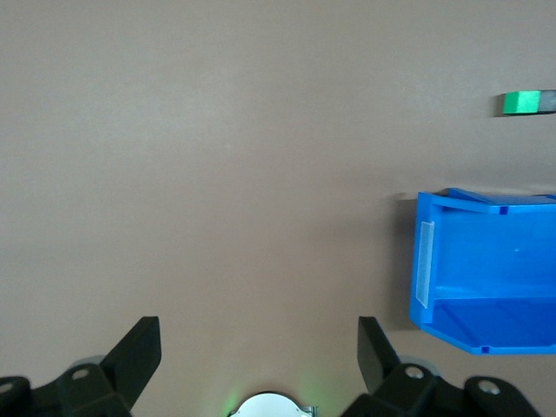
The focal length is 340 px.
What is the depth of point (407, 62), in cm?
57.2
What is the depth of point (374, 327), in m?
0.136
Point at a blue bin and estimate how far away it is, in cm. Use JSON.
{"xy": [483, 286], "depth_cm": 65.6}
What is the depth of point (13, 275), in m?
0.666
